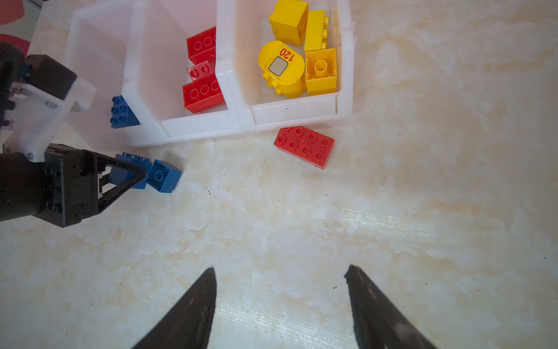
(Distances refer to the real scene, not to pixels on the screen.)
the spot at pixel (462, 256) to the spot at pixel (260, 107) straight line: 0.24 metres
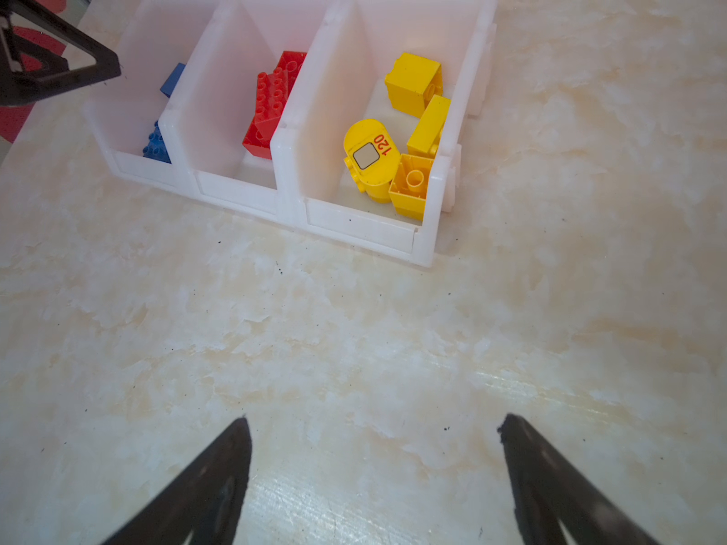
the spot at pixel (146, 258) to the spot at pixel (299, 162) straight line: 0.23 metres
